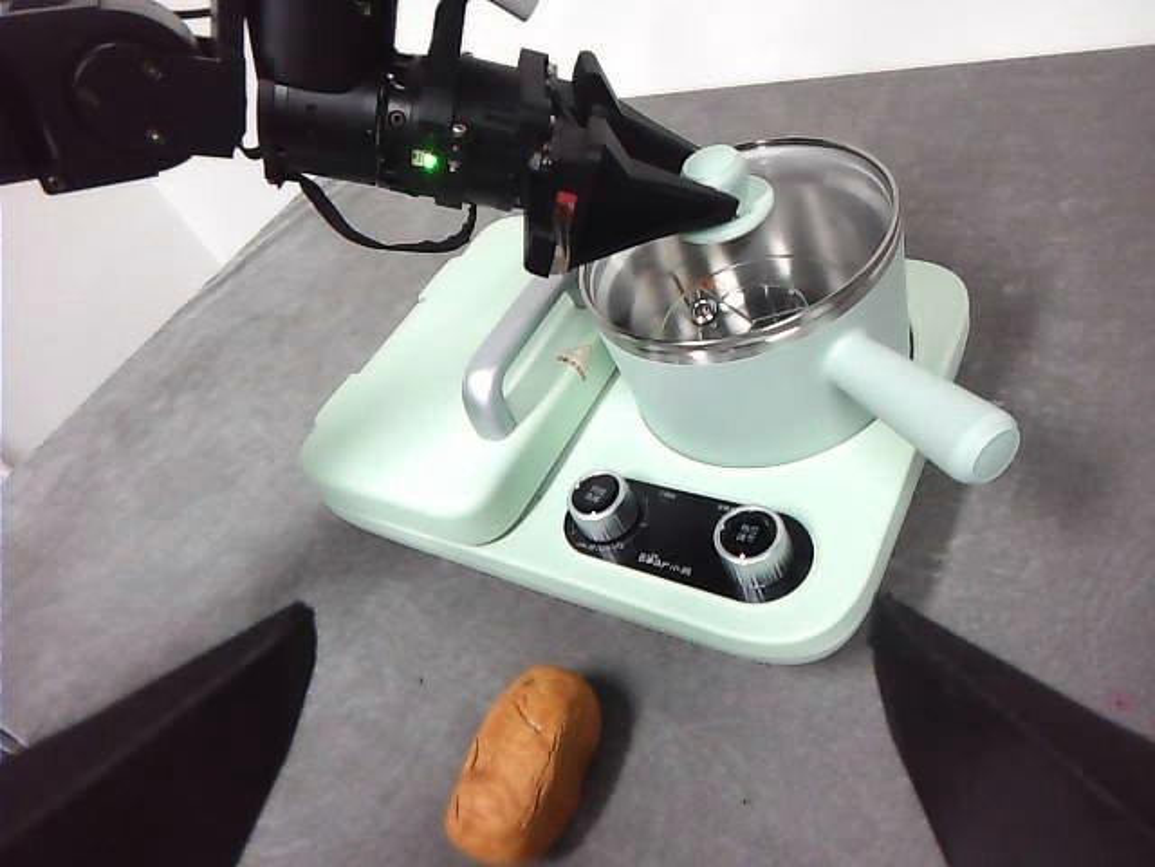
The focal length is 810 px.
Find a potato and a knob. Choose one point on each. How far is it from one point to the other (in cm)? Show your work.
Potato: pixel (515, 799), depth ≈ 36.1 cm
Knob: pixel (603, 504), depth ≈ 41.2 cm
Gap in the image plane ≈ 13.1 cm
Depth gap = 41.2 - 36.1 = 5.1 cm
Straight-line distance = √(gap in the image plane² + depth gap²) = √(13.1² + 5.1²) = 14.1 cm
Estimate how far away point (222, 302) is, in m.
0.89
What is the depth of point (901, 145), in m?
0.64
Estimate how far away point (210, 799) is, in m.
0.10
